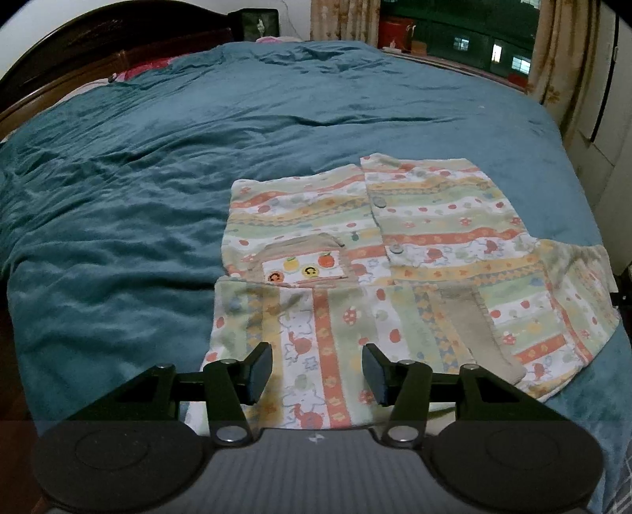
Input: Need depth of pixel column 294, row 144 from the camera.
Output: Somewhere near 43.7 centimetres.
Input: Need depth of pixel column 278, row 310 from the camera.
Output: Somewhere near 20.7 centimetres.
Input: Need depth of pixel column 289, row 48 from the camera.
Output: Somewhere near 117.1 centimetres.
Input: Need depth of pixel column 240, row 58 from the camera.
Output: Somewhere near 126.3 centimetres.
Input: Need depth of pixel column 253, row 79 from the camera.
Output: Somewhere near 84.5 centimetres.
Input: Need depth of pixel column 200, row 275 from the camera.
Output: Somewhere near 24.8 centimetres.
